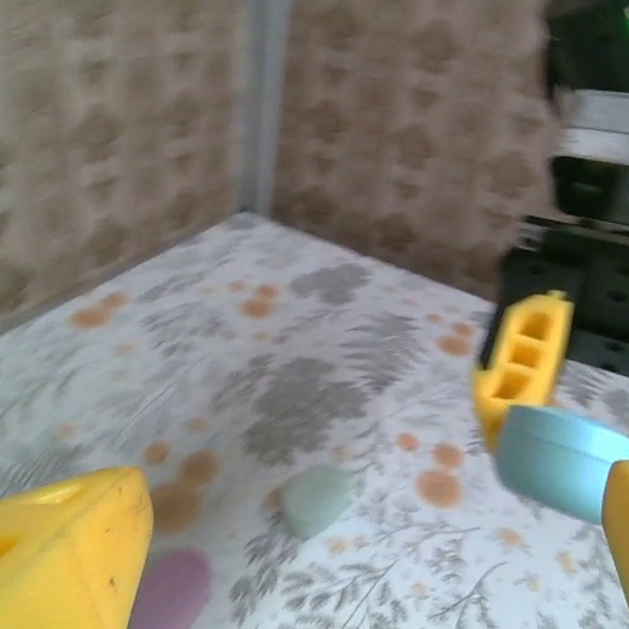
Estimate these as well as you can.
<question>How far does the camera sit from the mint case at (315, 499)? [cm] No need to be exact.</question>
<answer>approximately 43 centimeters</answer>
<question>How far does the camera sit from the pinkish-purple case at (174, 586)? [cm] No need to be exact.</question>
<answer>approximately 35 centimeters</answer>
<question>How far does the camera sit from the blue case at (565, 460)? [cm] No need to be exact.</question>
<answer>approximately 15 centimeters</answer>
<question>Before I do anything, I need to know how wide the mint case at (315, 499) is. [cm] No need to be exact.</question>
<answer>approximately 5 centimeters</answer>
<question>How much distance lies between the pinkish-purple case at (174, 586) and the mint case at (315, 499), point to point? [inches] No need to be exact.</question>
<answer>approximately 5 inches</answer>
